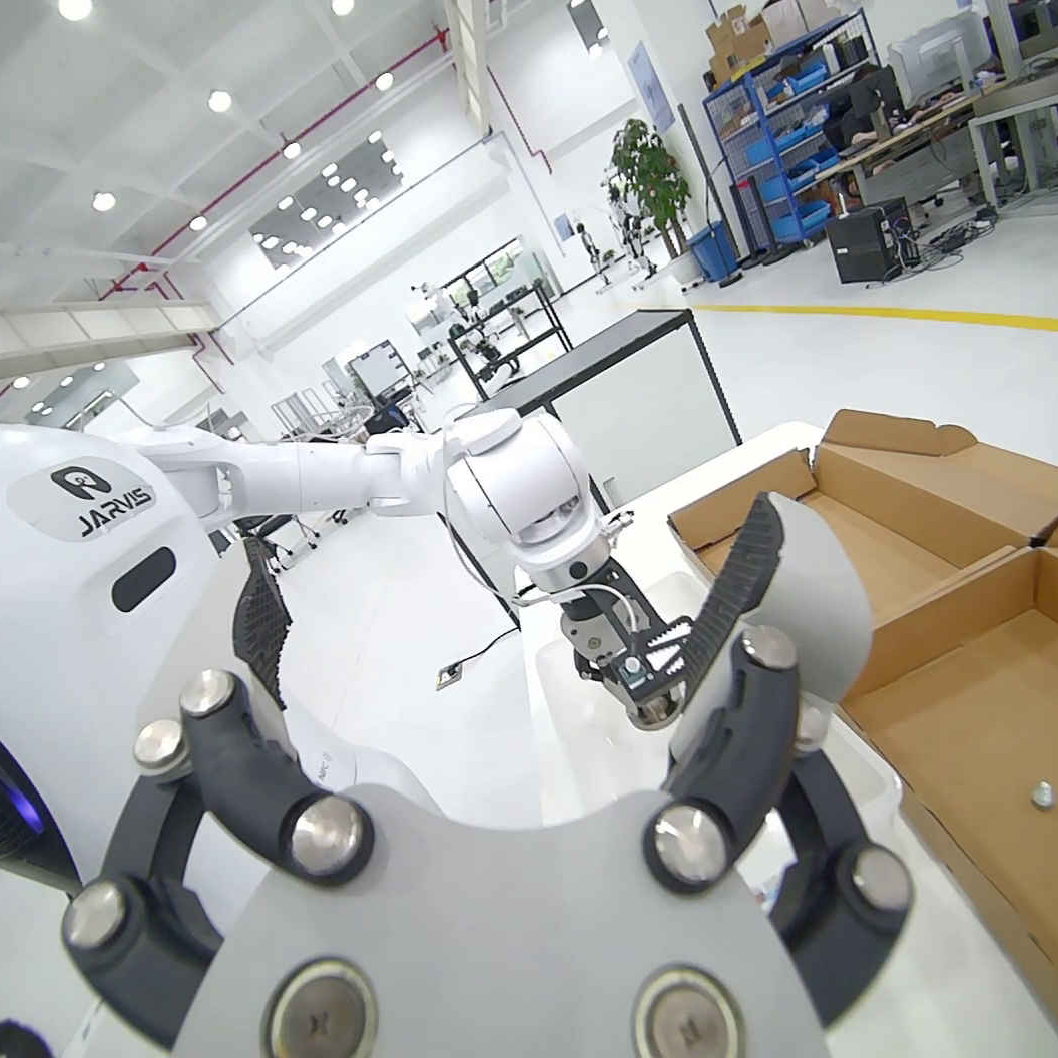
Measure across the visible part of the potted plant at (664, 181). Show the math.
Actual span ≈ 45.8 cm
Edges: (636, 199), (680, 171)
Span in the image = √((680 − 636)² + (199 − 171)²) = 52 px
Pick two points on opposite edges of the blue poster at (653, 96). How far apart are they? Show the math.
Actual span ≈ 66.7 cm
Edges: (634, 50), (667, 129)
Span in the image = √((667 − 634)² + (129 − 50)²) = 86 px
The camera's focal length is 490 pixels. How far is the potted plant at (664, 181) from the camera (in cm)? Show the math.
Distance = focal length × actual span ÷ span in the image = 490 × 45.8 ÷ 52 = 431.6 cm
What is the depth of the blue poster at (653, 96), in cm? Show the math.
Distance = focal length × actual span ÷ span in the image = 490 × 66.7 ÷ 86 = 380.0 cm
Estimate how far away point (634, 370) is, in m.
1.062
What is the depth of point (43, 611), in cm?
27.8
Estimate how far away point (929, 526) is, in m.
0.486
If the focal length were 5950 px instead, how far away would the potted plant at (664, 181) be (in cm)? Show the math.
Distance = focal length × actual span ÷ span in the image = 5950 × 45.8 ÷ 52 = 5240.6 cm
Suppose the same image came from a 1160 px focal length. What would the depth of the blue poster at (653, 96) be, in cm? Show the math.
Distance = focal length × actual span ÷ span in the image = 1160 × 66.7 ÷ 86 = 899.7 cm
